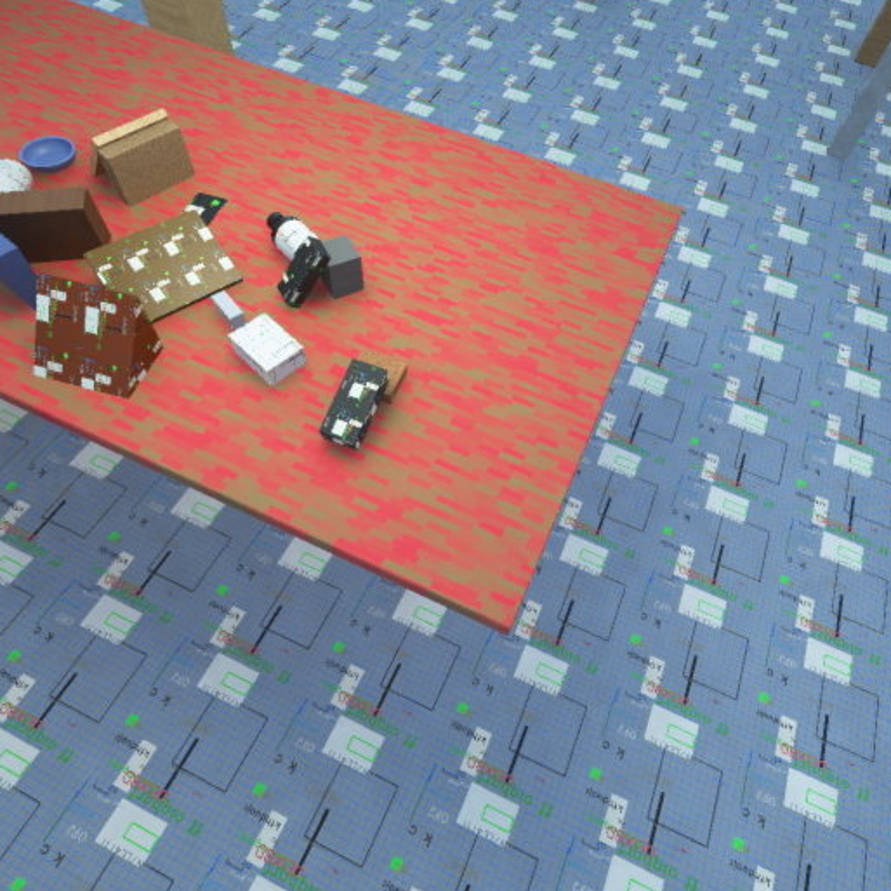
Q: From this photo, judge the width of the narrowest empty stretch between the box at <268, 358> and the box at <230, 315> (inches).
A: 1 inch
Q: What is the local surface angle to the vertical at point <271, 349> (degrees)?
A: 90 deg
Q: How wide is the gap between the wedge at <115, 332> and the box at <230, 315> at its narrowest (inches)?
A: 4 inches
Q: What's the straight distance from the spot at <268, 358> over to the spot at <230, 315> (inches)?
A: 4 inches
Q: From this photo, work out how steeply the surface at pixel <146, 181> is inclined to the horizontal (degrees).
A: 90 deg
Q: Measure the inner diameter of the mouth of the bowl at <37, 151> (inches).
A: 3 inches
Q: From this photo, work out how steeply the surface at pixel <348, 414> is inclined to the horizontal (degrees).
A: 14 deg
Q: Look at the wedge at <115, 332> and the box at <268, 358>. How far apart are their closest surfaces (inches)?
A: 4 inches
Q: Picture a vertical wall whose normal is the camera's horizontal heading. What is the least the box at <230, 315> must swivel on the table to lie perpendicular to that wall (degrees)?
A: 43 deg
